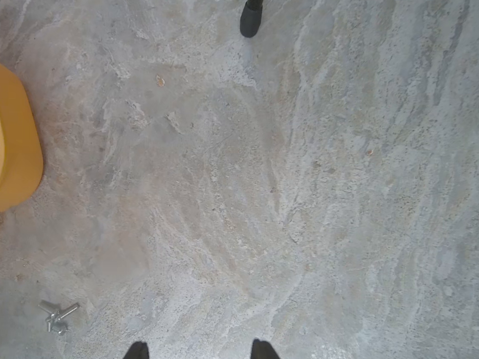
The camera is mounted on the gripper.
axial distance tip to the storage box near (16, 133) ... 193 millimeters
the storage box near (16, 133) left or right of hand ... left
